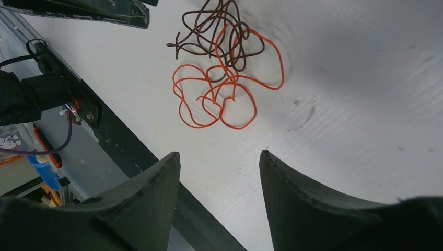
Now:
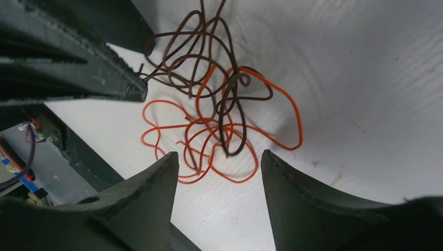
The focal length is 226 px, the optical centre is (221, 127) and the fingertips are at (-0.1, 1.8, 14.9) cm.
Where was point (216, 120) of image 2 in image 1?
[226, 76]
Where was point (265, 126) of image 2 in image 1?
[260, 76]
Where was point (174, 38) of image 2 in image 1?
[199, 15]
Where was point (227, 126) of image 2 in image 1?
[234, 78]
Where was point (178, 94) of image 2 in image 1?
[200, 61]
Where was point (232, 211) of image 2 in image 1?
[236, 161]
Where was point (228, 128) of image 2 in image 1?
[234, 81]
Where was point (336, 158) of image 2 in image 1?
[310, 96]
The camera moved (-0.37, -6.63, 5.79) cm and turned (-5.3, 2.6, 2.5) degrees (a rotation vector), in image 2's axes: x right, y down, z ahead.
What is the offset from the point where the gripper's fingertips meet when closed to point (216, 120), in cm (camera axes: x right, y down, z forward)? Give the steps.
In image 1: (226, 76)
Lens distortion: small
Corrected for the turn = (226, 76) rotated by (5.3, -2.6, -2.5) degrees = (213, 54)
Disparity in y = 54 - 120 = -66 px
Pixels from centre = 54 - 127 = -73 px
Depth = (focal length * move down - pixels from centre * move ahead) / disparity = (226 * (-6.63) - (-73) * 5.79) / (-66) = (-1498.38 - (-422.67)) / (-66) = -1075.71 / (-66) = 16.3 cm
Right of the camera = (x - centre x) * depth / focal length = (216 - 221) * 16.3 / 226 = -0.4 cm
Down from the camera = (y - centre y) * depth / focal length = (120 - 127) * 16.3 / 226 = -0.5 cm
From the fingertips = (right, down, depth) - fingertips = (-0.4, -0.5, 16.3) - (-0.1, 1.8, 14.9) = (-0.3, -2.3, 1.4) cm
Between the fingers? no
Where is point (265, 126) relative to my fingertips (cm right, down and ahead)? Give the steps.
In image 1: (260, 76)
Lens distortion: small
Corrected for the turn = (260, 76) rotated by (5.3, -2.6, -2.5) degrees = (248, 52)
Disparity in y = 52 - 126 = -74 px
Pixels from centre = 52 - 127 = -75 px
Depth = (focal length * move down - pixels from centre * move ahead) / disparity = (226 * (-6.63) - (-75) * 5.79) / (-74) = (-1498.38 - (-434.25)) / (-74) = -1064.13 / (-74) = 14.4 cm
Right of the camera = (x - centre x) * depth / focal length = (265 - 221) * 14.4 / 226 = 2.8 cm
Down from the camera = (y - centre y) * depth / focal length = (126 - 127) * 14.4 / 226 = -0.1 cm
From the fingertips = (right, down, depth) - fingertips = (2.8, -0.1, 14.4) - (-0.1, 1.8, 14.9) = (2.9, -1.9, -0.5) cm
Between the fingers? maybe
